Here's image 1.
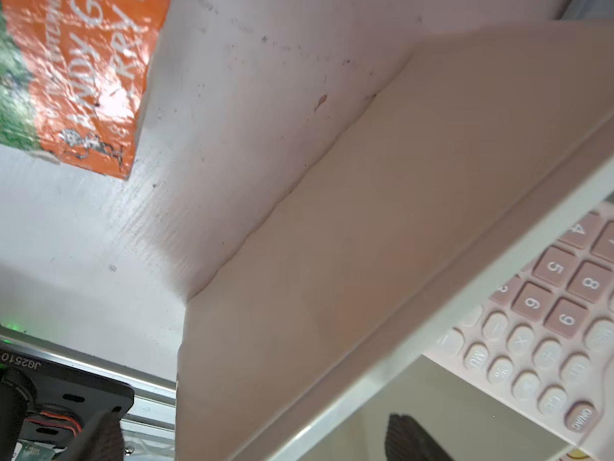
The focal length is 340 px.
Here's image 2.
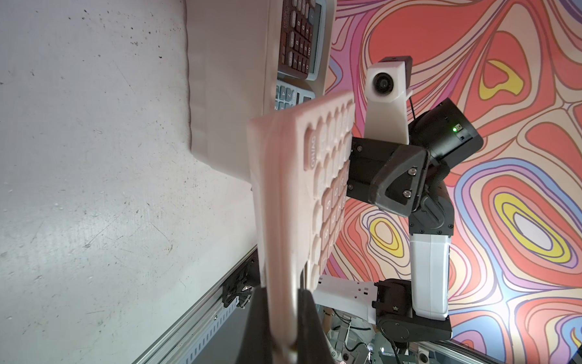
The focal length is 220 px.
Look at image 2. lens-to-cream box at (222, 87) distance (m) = 0.262
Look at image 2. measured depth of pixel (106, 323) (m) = 0.280
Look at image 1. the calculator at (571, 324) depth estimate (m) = 0.213
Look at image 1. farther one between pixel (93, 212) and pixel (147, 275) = pixel (147, 275)
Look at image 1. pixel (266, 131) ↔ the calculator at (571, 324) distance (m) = 0.208
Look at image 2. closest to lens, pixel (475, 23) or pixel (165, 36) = pixel (165, 36)
